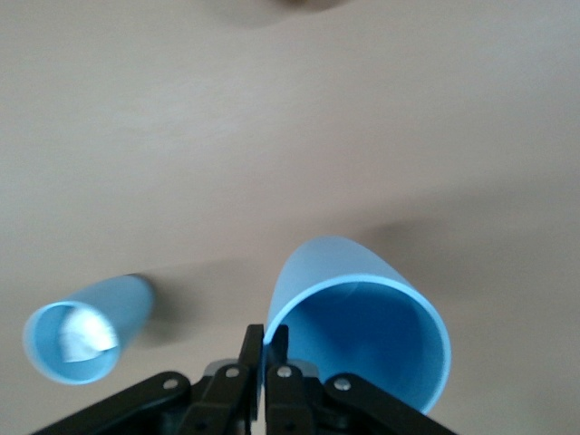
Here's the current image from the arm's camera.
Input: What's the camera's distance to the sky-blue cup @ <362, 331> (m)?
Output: 0.211 m
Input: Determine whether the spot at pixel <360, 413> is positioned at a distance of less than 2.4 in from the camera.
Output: No
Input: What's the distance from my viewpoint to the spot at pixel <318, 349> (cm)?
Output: 21.1 cm
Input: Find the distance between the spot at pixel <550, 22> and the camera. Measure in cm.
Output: 33.5 cm
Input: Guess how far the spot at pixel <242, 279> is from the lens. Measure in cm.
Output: 39.5 cm
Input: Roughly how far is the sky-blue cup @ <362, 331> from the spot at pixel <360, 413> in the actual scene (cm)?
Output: 11.8 cm
